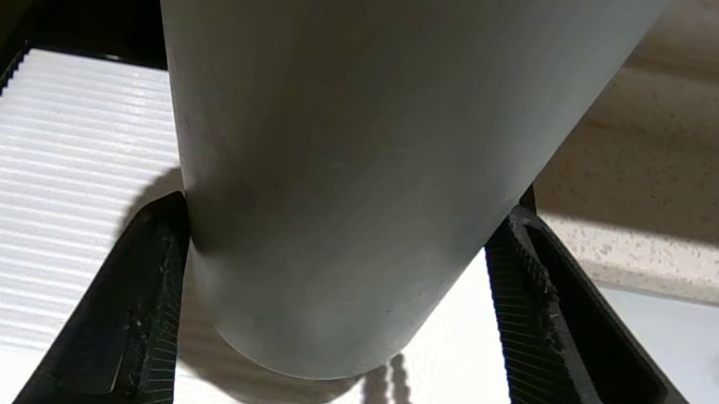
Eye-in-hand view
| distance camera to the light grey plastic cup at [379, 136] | 7 cm |
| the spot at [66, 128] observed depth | 21 cm |
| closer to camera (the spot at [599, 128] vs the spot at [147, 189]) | the spot at [147, 189] |
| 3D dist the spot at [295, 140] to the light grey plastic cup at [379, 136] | 1 cm |
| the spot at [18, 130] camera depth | 20 cm |
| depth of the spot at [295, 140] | 7 cm |
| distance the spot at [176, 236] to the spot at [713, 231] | 32 cm |
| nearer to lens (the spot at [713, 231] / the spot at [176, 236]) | the spot at [176, 236] |
